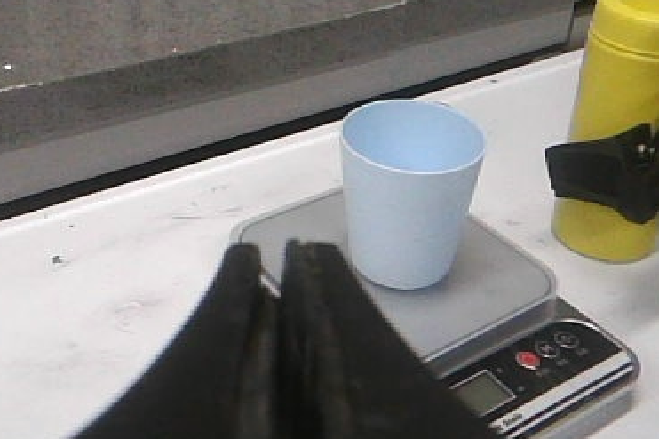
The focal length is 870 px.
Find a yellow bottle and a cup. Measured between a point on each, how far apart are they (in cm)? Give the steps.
Yellow bottle: pixel (638, 68), depth ≈ 49.7 cm
Cup: pixel (411, 151), depth ≈ 48.5 cm
Gap in the image plane ≈ 13.8 cm
Depth gap = 49.7 - 48.5 = 1.2 cm
Total distance = √(gap in the image plane² + depth gap²) = √(13.8² + 1.2²) = 13.9 cm
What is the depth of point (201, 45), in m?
0.618
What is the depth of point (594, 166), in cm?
50.1
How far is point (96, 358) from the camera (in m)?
0.478
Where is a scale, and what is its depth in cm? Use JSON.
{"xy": [528, 361], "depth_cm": 44.9}
